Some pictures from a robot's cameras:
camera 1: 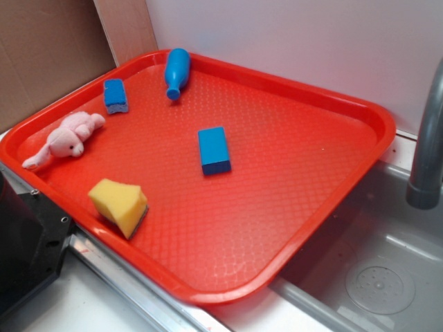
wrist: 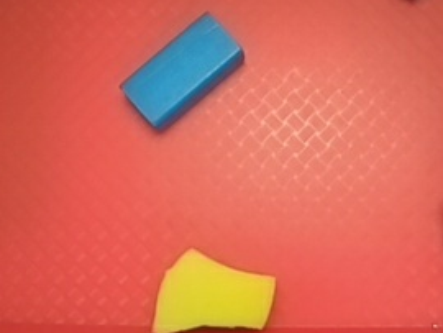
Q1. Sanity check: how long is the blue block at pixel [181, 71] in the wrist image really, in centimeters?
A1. 6.3cm

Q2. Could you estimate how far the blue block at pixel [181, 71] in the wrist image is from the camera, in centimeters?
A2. 28.5cm

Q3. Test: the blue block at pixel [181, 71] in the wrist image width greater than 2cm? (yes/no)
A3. yes

